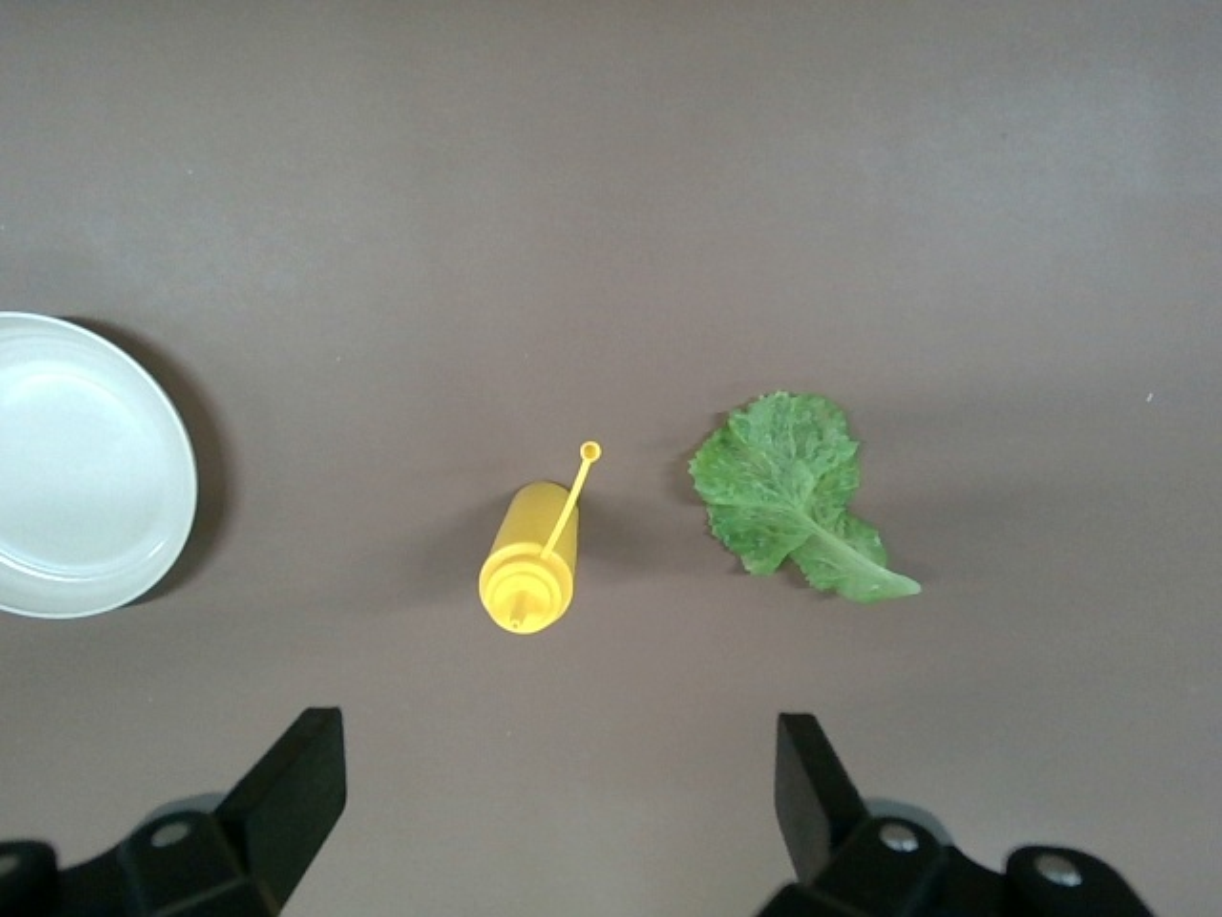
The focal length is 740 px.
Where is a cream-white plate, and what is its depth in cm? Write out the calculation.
Location: (100, 488)
Edges: (98, 337), (98, 612)
Size in pixels = 612 - 337 = 275 px
Real size ≈ 18.2 cm
Distance = focal length * real size / size in pixels = 740 * 18.2 / 275 = 49.0 cm
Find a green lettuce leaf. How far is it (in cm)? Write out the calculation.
Location: (778, 476)
Edges: (749, 405), (828, 589)
Size in pixels = sqrt((828 - 749)^2 + (589 - 405)^2) = 200 px
Real size ≈ 13.8 cm
Distance = focal length * real size / size in pixels = 740 * 13.8 / 200 = 51.1 cm
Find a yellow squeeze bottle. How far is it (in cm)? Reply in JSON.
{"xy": [531, 562], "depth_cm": 36.5}
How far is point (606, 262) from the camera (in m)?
0.476
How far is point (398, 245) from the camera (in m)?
0.469
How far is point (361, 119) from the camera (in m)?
0.453
